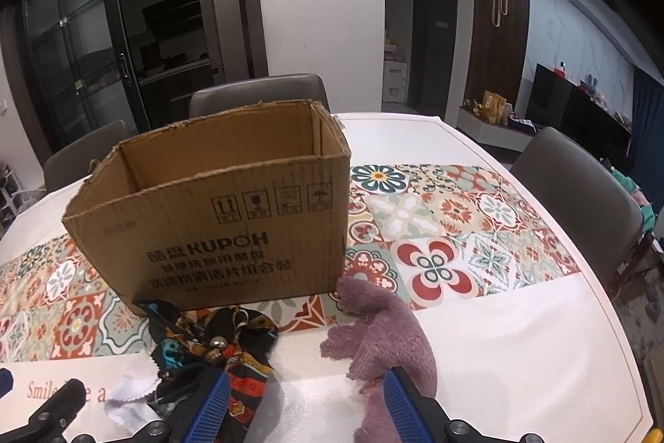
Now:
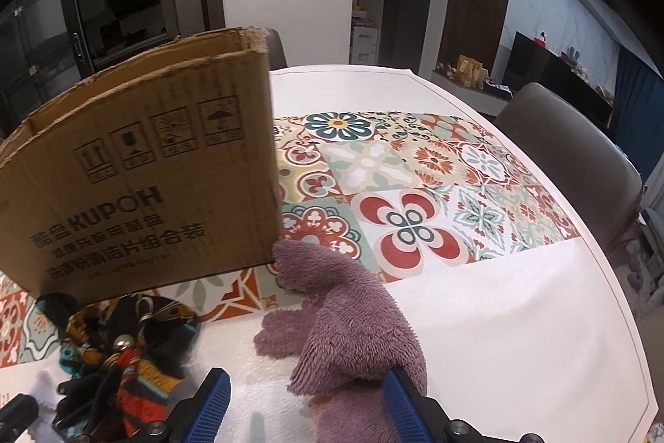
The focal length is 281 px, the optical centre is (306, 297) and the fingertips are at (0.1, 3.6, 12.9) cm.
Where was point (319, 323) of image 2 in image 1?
[369, 332]
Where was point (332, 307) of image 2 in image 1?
[379, 323]
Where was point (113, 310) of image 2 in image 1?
[211, 317]
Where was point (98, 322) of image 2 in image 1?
[194, 326]
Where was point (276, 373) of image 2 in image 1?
[335, 369]
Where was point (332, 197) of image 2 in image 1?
[376, 243]
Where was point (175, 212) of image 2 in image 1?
[275, 251]
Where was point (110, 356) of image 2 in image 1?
[212, 350]
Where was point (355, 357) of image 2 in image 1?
[391, 354]
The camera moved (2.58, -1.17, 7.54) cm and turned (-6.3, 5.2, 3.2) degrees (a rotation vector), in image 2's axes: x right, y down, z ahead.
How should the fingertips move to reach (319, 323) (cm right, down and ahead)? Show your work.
In image 1: (369, 332)
Lens distortion: too large to triangulate
Depth ≈ 13.4 cm
Right of the camera = (x − centre x) × depth ÷ focal length = (319 − 306) × 13.4 ÷ 281 = 0.6 cm
Down from the camera = (y − centre y) × depth ÷ focal length = (323 − 297) × 13.4 ÷ 281 = 1.2 cm
From the fingertips = (right, down, depth) − fingertips = (0.6, 1.2, 13.4) − (0.1, 3.6, 12.9) = (0.5, -2.4, 0.5) cm
Between the fingers? no
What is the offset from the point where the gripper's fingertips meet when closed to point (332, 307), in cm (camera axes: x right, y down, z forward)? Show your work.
In image 1: (379, 323)
Lens distortion: too large to triangulate
Depth ≈ 13.7 cm
Right of the camera = (x − centre x) × depth ÷ focal length = (332 − 306) × 13.7 ÷ 281 = 1.3 cm
Down from the camera = (y − centre y) × depth ÷ focal length = (307 − 297) × 13.7 ÷ 281 = 0.5 cm
From the fingertips = (right, down, depth) − fingertips = (1.3, 0.5, 13.7) − (0.1, 3.6, 12.9) = (1.2, -3.1, 0.8) cm
Between the fingers? no
